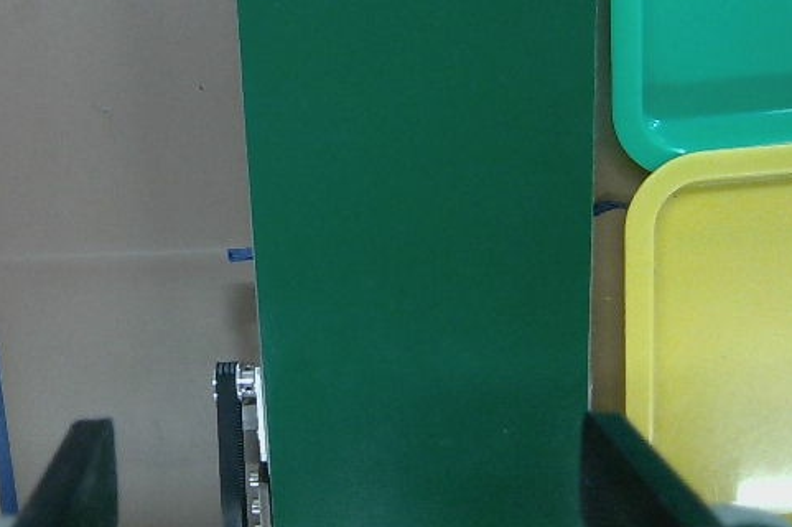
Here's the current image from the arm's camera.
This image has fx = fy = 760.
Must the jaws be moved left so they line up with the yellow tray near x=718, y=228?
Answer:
no
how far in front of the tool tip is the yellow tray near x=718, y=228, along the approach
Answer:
239 mm
